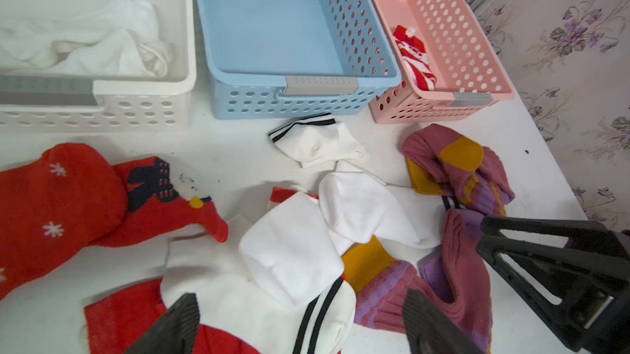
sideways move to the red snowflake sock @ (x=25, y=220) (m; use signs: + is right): -0.19
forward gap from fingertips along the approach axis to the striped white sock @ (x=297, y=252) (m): 0.10
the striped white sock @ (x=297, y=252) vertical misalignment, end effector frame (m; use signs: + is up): -0.08
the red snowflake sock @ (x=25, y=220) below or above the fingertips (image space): above
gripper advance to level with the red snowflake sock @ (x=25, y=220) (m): 0.08
